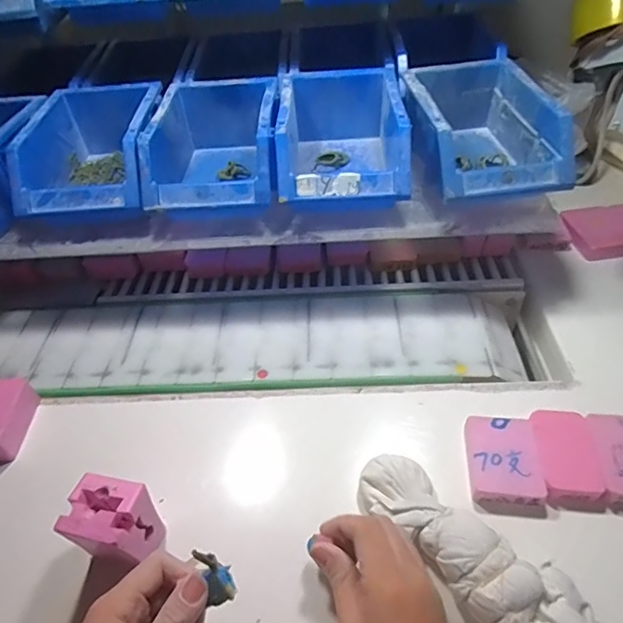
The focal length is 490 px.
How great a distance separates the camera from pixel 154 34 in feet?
2.15

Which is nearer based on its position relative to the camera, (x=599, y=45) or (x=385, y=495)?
(x=385, y=495)

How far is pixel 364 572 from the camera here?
29.7 centimetres

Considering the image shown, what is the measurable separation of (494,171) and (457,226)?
5.8cm

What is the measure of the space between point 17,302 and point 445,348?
19.36 inches

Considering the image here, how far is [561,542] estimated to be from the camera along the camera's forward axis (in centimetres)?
36.0

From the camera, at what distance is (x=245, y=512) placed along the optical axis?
2.754ft

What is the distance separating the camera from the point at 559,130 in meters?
0.44

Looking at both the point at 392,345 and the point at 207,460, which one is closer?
the point at 392,345

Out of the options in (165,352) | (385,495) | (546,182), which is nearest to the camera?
(385,495)

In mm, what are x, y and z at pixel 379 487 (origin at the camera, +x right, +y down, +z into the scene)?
(53, 137, 379)

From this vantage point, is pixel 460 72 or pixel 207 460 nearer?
pixel 460 72

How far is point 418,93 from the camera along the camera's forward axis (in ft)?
1.59

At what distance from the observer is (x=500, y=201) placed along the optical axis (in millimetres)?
471

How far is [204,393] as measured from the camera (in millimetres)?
477

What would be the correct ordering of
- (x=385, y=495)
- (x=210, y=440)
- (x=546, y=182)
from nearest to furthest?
1. (x=385, y=495)
2. (x=546, y=182)
3. (x=210, y=440)

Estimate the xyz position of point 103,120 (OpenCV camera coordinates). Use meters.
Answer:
(-0.249, -0.229, 0.582)

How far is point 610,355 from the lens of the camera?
503 millimetres

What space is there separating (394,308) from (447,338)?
0.219 ft

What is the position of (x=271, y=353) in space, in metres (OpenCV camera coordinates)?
(-0.040, 0.042, 0.491)

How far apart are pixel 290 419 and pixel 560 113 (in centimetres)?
60.8

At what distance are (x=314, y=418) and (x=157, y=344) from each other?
0.42 m

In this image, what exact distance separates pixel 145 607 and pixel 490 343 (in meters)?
0.38
